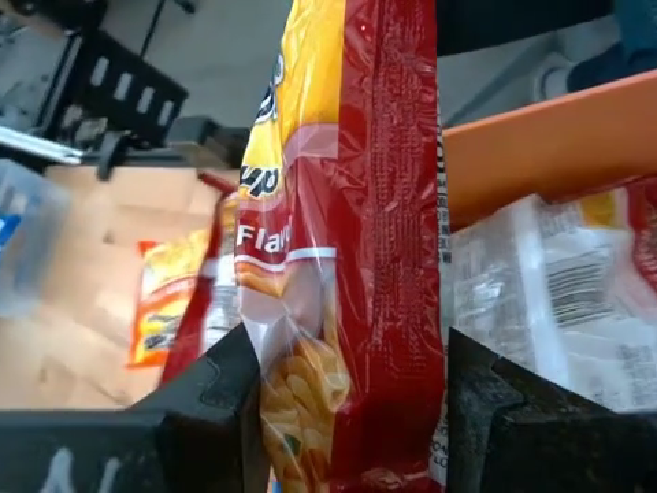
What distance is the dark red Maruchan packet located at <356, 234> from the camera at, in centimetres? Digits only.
7.2

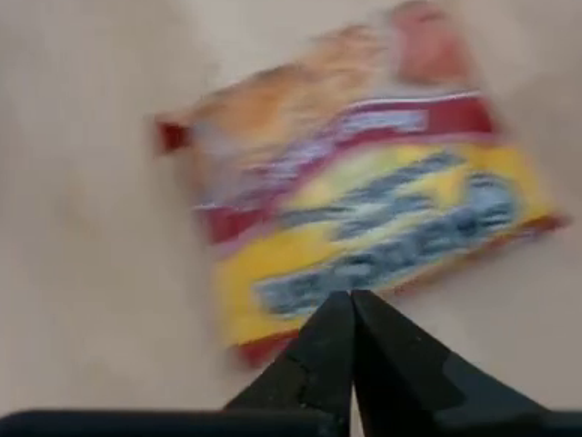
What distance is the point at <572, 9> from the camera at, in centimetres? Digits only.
21.9

